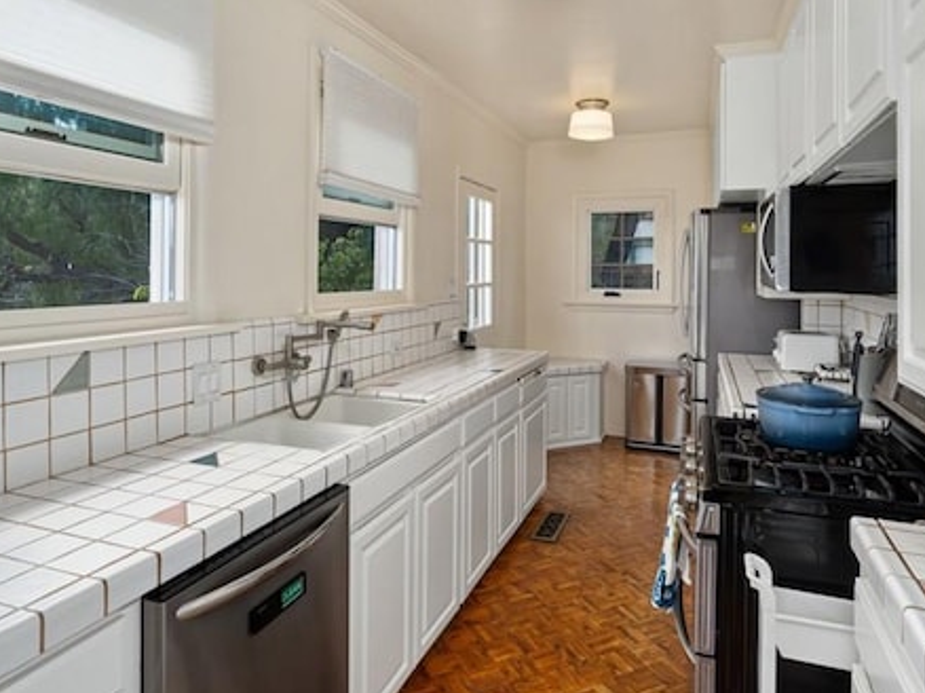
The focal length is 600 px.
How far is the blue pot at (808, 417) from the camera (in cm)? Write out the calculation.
Edge pixels: (757, 412), (861, 421)
Physical span ≈ 27.1 cm
Span in pixels = √((861 − 757)² + (421 − 412)²) = 104 px
Depth = focal length × physical span ÷ span in pixels = 600 × 27.1 ÷ 104 = 156.3 cm
